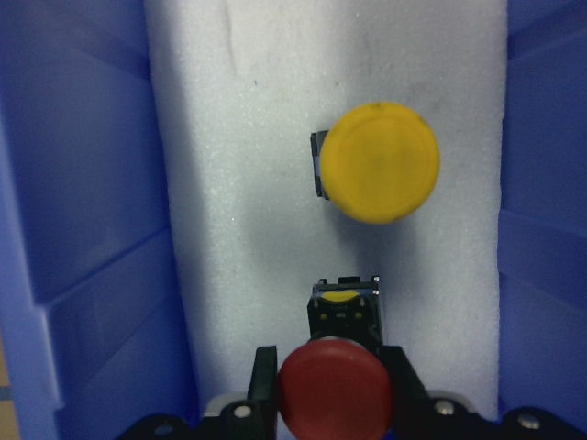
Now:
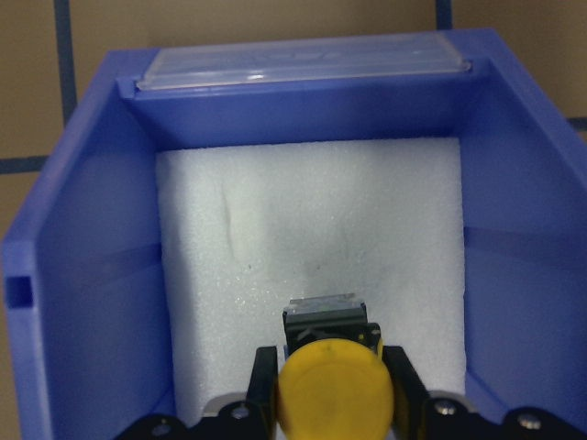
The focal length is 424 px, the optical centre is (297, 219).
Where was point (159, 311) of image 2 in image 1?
[149, 131]
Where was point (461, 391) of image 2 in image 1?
[492, 230]
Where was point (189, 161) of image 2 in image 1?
out of view
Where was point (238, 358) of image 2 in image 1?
[242, 192]
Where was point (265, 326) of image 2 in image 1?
[274, 155]
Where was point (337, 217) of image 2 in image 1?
[360, 23]
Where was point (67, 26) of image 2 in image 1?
out of view
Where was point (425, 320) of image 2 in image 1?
[457, 148]
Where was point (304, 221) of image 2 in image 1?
[321, 27]
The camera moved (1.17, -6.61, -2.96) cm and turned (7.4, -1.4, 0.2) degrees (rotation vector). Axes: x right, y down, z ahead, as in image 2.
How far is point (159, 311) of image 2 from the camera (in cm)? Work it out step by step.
Match in image 1: (149, 131)
Lens distortion: small
Without the rotation = (149, 131) rotated by (-7.4, 1.4, -0.2) degrees = (163, 188)
Shift in y = 188 - 311 = -123 px
Pixels from centre = 188 - 219 = -31 px
Depth = (focal length * move down - pixels from centre * move ahead) / shift = (424 * (-6.61) - (-31) * (-2.96)) / (-123) = (-2802.64 - 91.76) / (-123) = -2894.4 / (-123) = 23.5 cm
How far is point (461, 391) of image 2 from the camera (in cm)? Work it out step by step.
Match in image 1: (492, 230)
Lens distortion: small
Without the rotation = (492, 230) rotated by (-7.4, 1.4, -0.2) degrees = (507, 285)
Shift in y = 285 - 391 = -106 px
Pixels from centre = 285 - 219 = 66 px
Depth = (focal length * move down - pixels from centre * move ahead) / shift = (424 * (-6.61) - 66 * (-2.96)) / (-106) = (-2802.64 - (-195.36)) / (-106) = -2607.28 / (-106) = 24.6 cm
